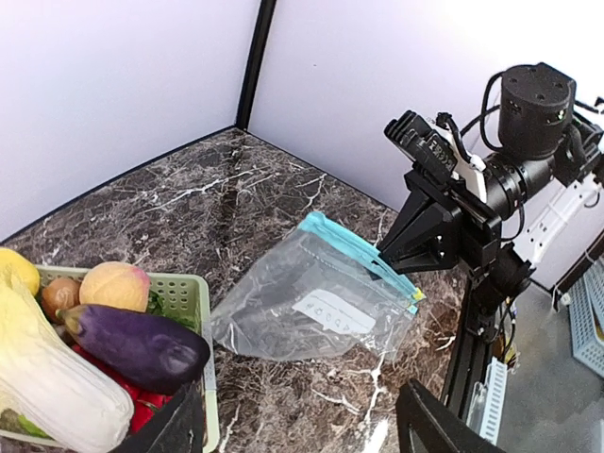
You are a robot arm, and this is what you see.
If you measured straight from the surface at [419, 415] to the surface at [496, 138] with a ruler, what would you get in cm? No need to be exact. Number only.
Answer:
72
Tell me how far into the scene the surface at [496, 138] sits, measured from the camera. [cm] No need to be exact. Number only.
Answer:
60
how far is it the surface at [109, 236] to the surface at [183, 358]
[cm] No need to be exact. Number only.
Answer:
33
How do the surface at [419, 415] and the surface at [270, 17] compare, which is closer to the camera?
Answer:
surface at [419, 415]
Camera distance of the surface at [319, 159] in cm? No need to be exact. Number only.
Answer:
87
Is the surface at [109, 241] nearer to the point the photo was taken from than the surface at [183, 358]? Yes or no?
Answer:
no
